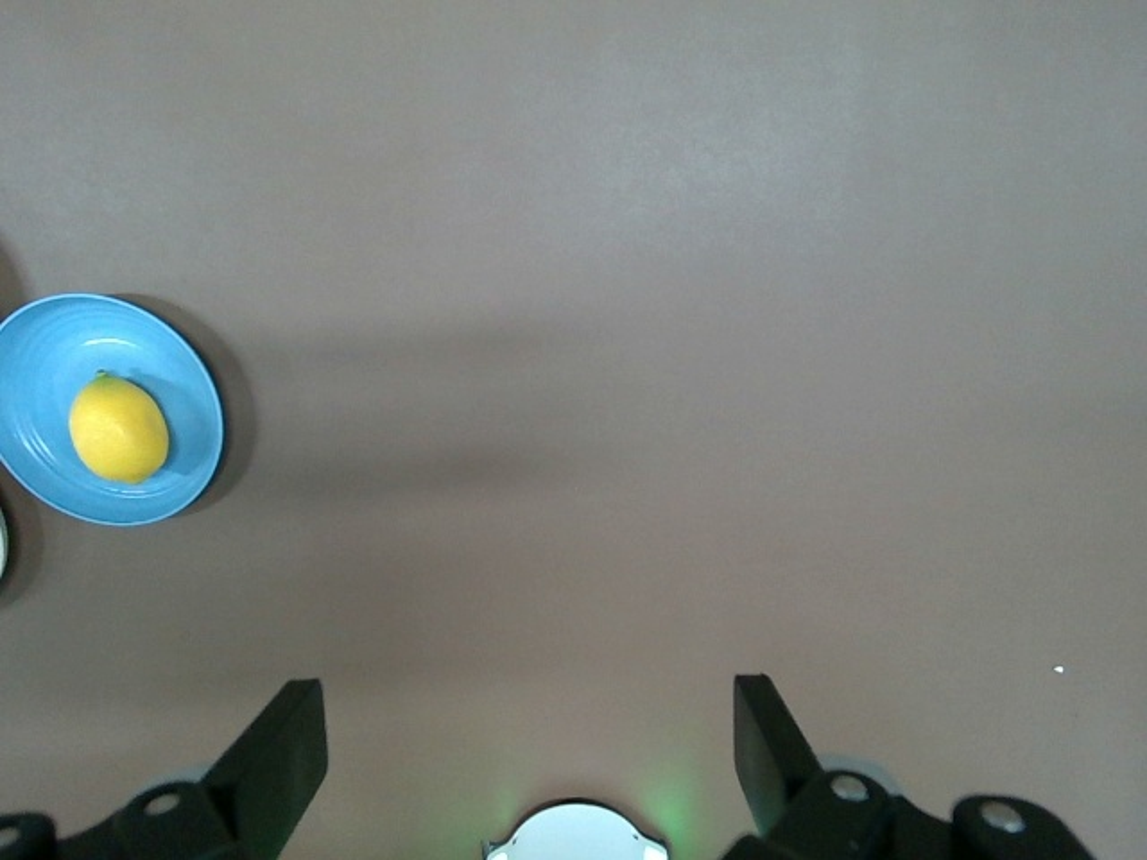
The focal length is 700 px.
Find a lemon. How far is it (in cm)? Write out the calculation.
Location: (117, 425)
Edge pixels: (93, 470), (145, 392)
Size in pixels = sqrt((145 - 93)^2 + (470 - 392)^2) = 94 px
Actual size: about 7.2 cm
Depth = focal length * actual size / size in pixels = 700 * 7.2 / 94 = 53.6 cm
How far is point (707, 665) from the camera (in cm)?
66.2
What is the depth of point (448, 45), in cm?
51.5
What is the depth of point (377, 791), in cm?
70.3
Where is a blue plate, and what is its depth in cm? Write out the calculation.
Location: (61, 339)
Edge pixels: (112, 298), (112, 524)
Size in pixels = 524 - 298 = 226 px
Actual size: about 19.6 cm
Depth = focal length * actual size / size in pixels = 700 * 19.6 / 226 = 60.7 cm
